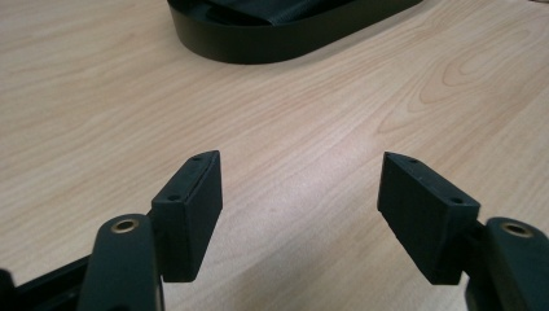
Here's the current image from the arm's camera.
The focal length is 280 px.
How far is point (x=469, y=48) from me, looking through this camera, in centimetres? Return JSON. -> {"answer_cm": 23.5}
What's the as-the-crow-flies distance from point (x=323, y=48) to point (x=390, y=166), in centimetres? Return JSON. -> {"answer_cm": 17.3}
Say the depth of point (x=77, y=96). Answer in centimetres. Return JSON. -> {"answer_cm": 20.2}
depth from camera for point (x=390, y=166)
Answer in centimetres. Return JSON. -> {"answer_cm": 9.2}
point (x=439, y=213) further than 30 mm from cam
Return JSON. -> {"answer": true}
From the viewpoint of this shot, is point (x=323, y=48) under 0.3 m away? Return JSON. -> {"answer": true}
